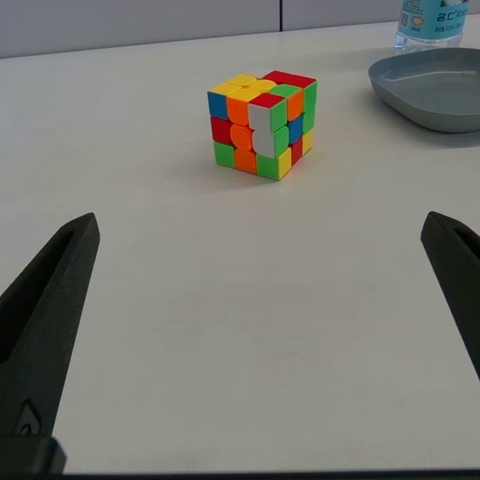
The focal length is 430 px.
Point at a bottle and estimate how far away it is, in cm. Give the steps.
Position in the image: (421, 22)
Edge pixels: (399, 26), (463, 26)
Apparent size = 463 - 399 = 64 px
Actual size ~ 6.3 cm
Depth = focal length * actual size / apparent size = 430 * 6.3 / 64 = 42.3 cm
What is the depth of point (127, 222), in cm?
28.9
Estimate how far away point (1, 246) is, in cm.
27.9
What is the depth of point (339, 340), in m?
0.205
